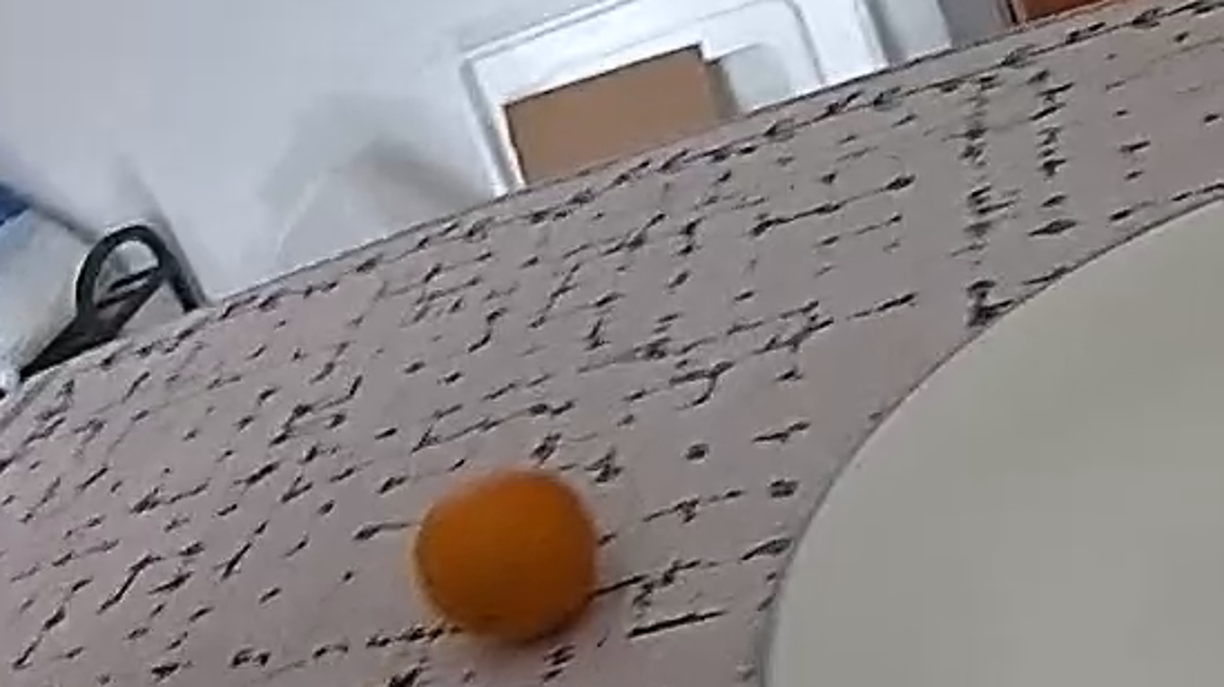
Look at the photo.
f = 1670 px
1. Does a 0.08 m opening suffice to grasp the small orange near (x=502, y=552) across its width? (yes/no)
Yes
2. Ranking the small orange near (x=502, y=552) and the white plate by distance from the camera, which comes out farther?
The small orange
